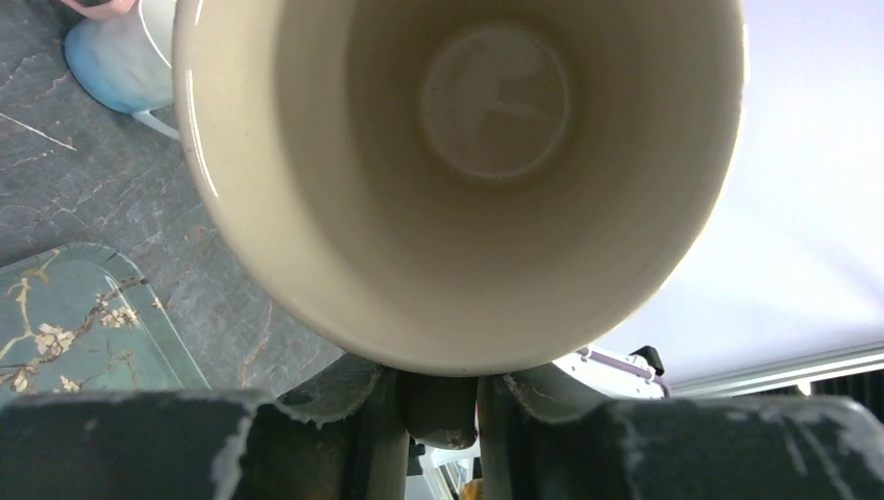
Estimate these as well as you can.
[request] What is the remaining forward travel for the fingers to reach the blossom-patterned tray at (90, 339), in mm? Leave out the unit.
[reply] 84
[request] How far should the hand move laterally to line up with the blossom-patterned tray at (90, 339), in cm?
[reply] 27 left
